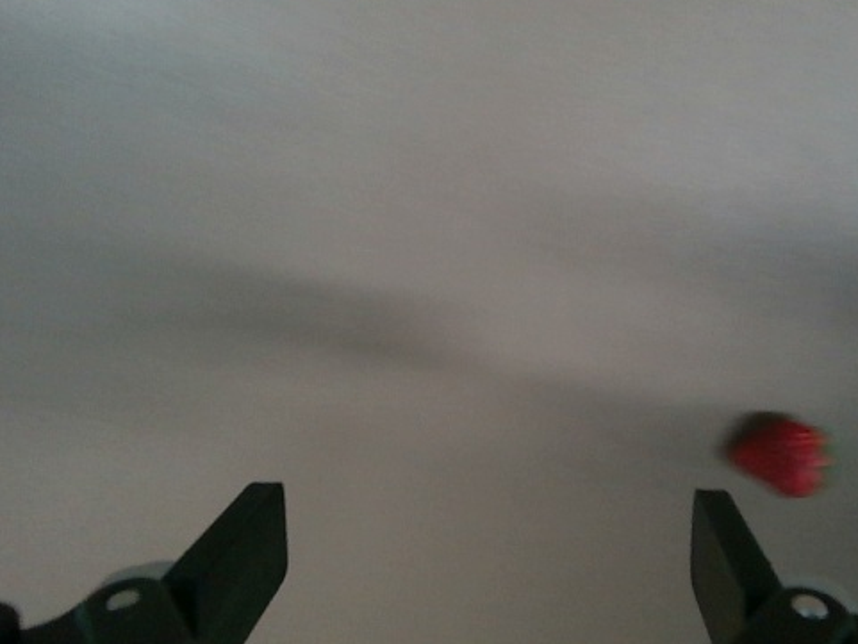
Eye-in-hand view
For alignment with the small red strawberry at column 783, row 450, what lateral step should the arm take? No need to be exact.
right 114 millimetres

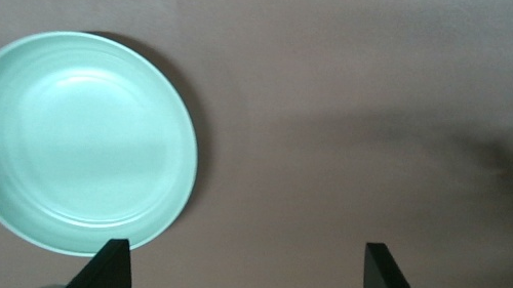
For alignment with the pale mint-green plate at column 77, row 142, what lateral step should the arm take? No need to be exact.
left 165 millimetres

